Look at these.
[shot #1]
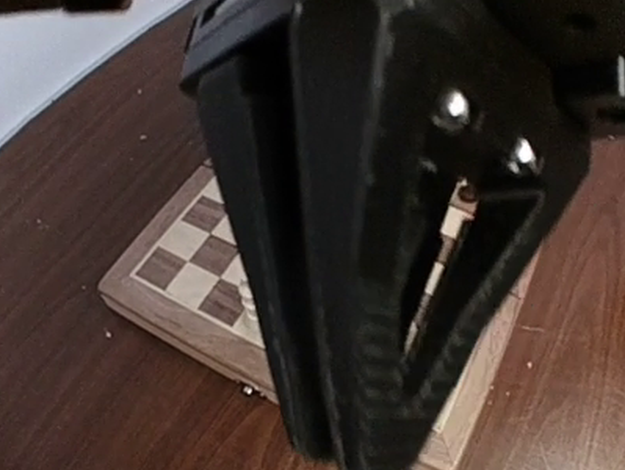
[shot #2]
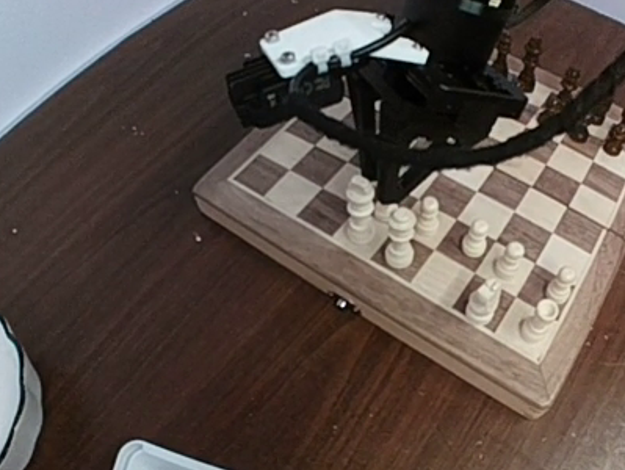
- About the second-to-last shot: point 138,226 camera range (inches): 17.6
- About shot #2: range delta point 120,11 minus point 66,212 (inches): 5.9
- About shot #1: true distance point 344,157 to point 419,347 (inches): 1.5
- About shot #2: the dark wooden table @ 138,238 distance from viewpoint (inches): 15.6
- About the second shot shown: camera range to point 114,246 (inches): 15.5
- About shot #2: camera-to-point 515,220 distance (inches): 13.5
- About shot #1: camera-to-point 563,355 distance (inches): 14.2
